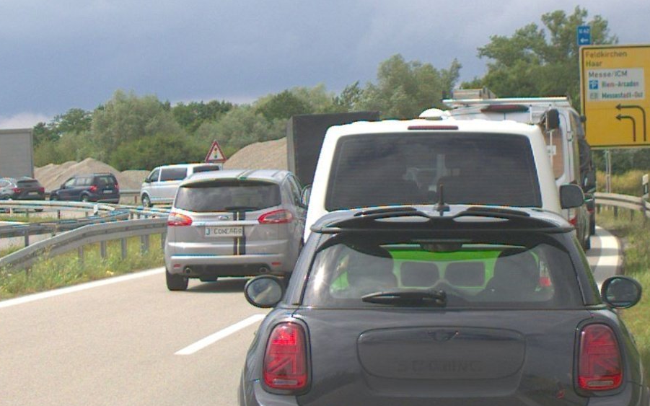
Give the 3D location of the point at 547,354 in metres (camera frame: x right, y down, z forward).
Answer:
(0.89, 0.60, 10.00)

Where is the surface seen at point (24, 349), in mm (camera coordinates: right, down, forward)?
(-2704, 1315, 22185)

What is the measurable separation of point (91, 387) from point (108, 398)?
914 mm

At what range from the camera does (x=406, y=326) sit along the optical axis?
1001 cm

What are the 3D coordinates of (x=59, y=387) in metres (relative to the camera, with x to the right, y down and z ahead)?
(-1.96, 1.36, 18.21)

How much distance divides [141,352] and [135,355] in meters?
0.48

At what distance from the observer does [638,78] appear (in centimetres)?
7921

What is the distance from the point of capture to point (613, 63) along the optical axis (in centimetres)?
7925

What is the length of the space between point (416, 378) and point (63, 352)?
1227 cm

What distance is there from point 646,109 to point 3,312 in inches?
2080

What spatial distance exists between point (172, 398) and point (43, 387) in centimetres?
136

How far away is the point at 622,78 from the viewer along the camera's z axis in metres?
79.2

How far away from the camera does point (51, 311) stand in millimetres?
28207

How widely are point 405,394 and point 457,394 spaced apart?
208mm

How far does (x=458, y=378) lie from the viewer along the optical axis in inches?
395

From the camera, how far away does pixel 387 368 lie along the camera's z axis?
9.88 m

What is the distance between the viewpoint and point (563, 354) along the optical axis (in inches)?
392

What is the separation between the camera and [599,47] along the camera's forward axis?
78.8m
